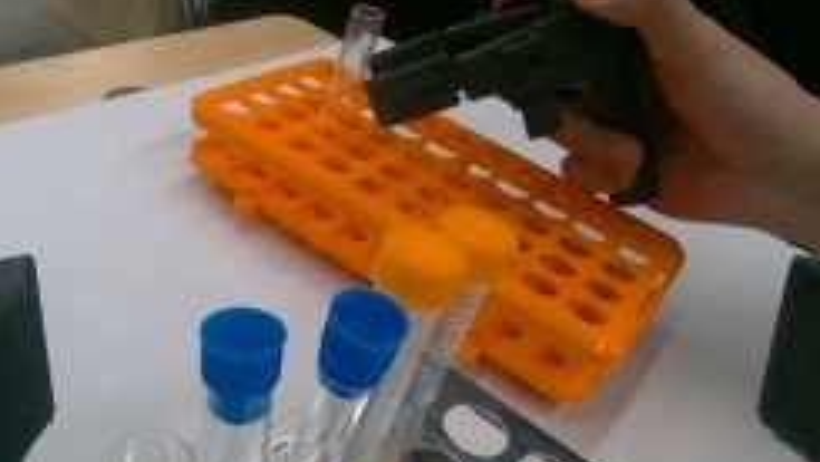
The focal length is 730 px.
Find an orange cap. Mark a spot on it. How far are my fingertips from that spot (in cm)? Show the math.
Where the fingertips would meet: pixel (391, 281), depth: about 11.2 cm
Orange cap: pixel (420, 262), depth: about 16.3 cm
Ahead = object depth - fingertip depth = 16.3 - 11.2 = 5.1 cm
Right of the fingertips: about 1.1 cm
Down from the fingertips: about -0.3 cm
Total distance = sqrt(ahead^2 + right^2 + down^2) = sqrt(5.1^2 + 1.1^2 + (-0.3)^2) = 5.2 cm
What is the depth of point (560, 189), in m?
0.389
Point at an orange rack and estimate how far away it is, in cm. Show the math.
Pixel: (339, 175)
Edges: (195, 99), (637, 337)
Size in pixels = sqrt((637 - 195)^2 + (337 - 99)^2) = 502 px
Actual size: about 24.1 cm
Depth = focal length * actual size / size in pixels = 730 * 24.1 / 502 = 35.0 cm
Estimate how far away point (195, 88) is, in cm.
49.6
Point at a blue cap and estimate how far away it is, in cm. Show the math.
Pixel: (366, 329)
Edges: (348, 390), (377, 290)
Size in pixels = sqrt((377 - 348)^2 + (390 - 290)^2) = 104 px
Actual size: about 2.1 cm
Depth = focal length * actual size / size in pixels = 730 * 2.1 / 104 = 14.7 cm
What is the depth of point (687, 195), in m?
0.350
